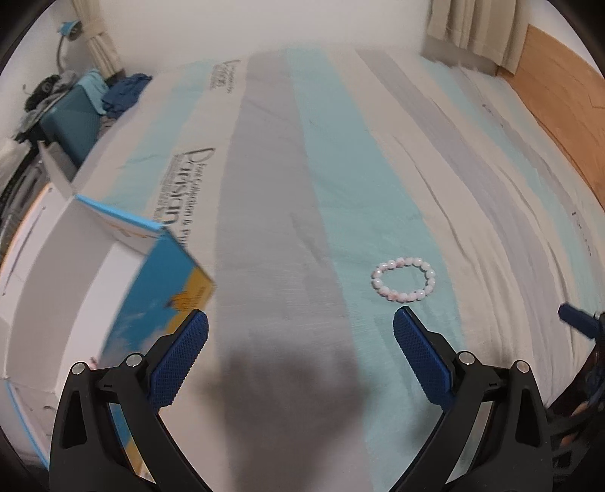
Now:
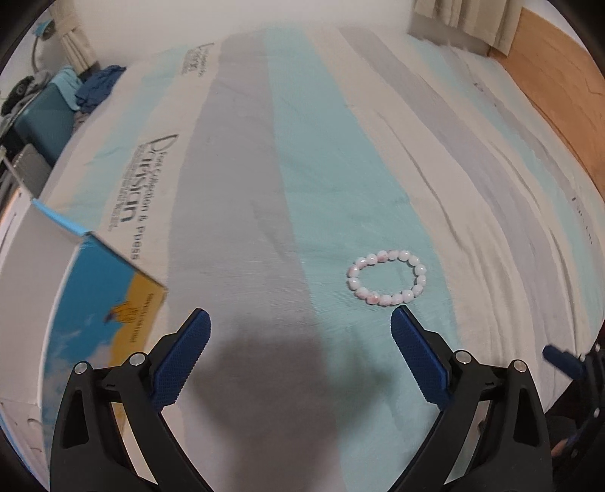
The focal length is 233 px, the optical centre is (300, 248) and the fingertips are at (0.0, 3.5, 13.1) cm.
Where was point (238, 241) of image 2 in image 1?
[279, 246]
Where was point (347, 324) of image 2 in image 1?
[372, 316]
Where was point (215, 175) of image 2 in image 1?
[255, 189]
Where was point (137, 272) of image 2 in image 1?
[195, 266]
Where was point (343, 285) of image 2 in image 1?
[368, 284]
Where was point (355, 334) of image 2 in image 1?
[378, 325]
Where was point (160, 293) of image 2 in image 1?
[209, 287]
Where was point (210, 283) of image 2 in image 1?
[255, 280]
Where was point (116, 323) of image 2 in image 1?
[173, 310]
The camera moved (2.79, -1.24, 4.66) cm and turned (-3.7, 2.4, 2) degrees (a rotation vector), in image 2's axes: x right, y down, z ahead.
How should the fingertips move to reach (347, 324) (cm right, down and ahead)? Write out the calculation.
In image 1: (372, 316)
Lens distortion: small
Without the rotation = (372, 316) rotated by (3.7, -2.4, -2) degrees = (362, 297)
Shift in y = 297 - 324 = -27 px
Pixels from centre = 297 - 248 = 49 px
Depth = (focal length * move down - pixels from centre * move ahead) / shift = (233 * (-1.24) - 49 * 4.66) / (-27) = (-288.92 - 228.34) / (-27) = -517.26 / (-27) = 19.2 cm
Right of the camera ≈ 4.1 cm
Down from the camera ≈ 6.5 cm
Offset = (right, down, depth) - fingertips = (4.1, 6.5, 19.2) - (0.0, 3.5, 13.1) = (4.1, 3.0, 6.1) cm
Between the fingers? no
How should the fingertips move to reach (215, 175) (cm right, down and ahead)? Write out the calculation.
In image 1: (255, 189)
Lens distortion: too large to triangulate
Depth by eye ≈ 28.9 cm
Right of the camera ≈ -11.4 cm
Down from the camera ≈ -9.8 cm
Offset = (right, down, depth) - fingertips = (-11.4, -9.8, 28.9) - (0.0, 3.5, 13.1) = (-11.4, -13.3, 15.8) cm
Between the fingers? no
